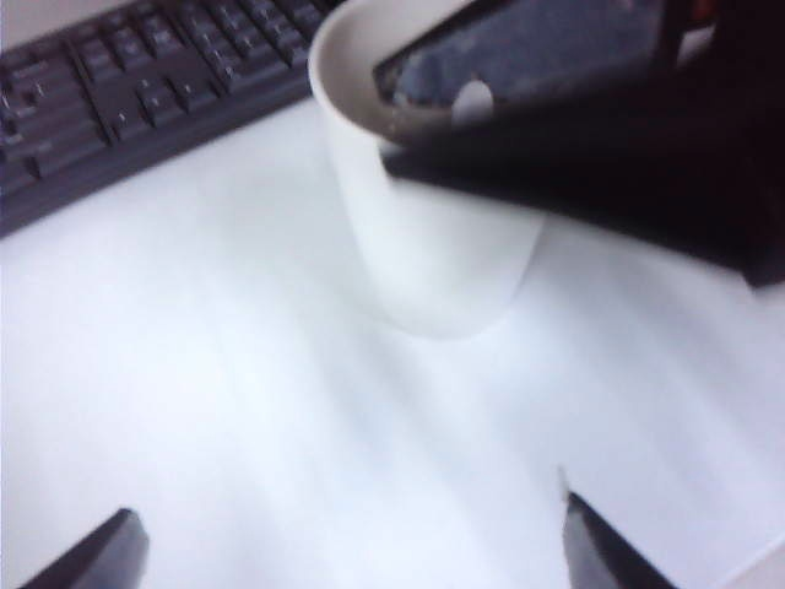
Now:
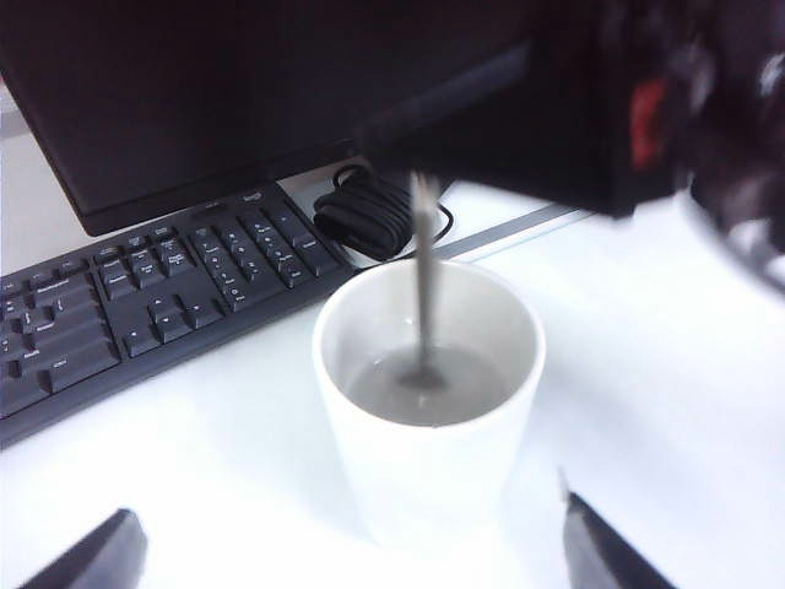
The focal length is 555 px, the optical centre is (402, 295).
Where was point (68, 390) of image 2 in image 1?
[57, 175]
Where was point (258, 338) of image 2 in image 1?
[260, 127]
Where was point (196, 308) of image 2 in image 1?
[188, 89]
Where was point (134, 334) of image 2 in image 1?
[122, 118]
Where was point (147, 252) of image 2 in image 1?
[130, 30]
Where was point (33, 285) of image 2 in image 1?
[9, 69]
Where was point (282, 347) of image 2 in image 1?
[287, 137]
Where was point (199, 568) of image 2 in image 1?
[212, 348]
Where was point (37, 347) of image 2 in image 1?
[19, 132]
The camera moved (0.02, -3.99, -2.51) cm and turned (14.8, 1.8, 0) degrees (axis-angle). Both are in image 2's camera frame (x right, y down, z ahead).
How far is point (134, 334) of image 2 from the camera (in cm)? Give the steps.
Same point in image 1: (122, 118)
Lens distortion: small
With the camera's turn undone = (122, 118) rotated by (-14.8, -1.8, 0) degrees = (113, 265)
Shift in y = 265 - 334 = -69 px
Pixels from centre = 265 - 295 = -30 px
Depth = (focal length * move down - pixels from centre * move ahead) / shift = (555 * (-3.99) - (-30) * (-2.51)) / (-69) = (-2214.45 - 75.3) / (-69) = -2289.75 / (-69) = 33.2 cm
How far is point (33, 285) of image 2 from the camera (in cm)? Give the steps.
Same point in image 1: (9, 69)
Lens distortion: small
With the camera's turn undone = (9, 69) rotated by (-14.8, -1.8, 0) degrees = (10, 220)
Shift in y = 220 - 285 = -65 px
Pixels from centre = 220 - 295 = -75 px
Depth = (focal length * move down - pixels from centre * move ahead) / shift = (555 * (-3.99) - (-75) * (-2.51)) / (-65) = (-2214.45 - 188.25) / (-65) = -2402.7 / (-65) = 37.0 cm
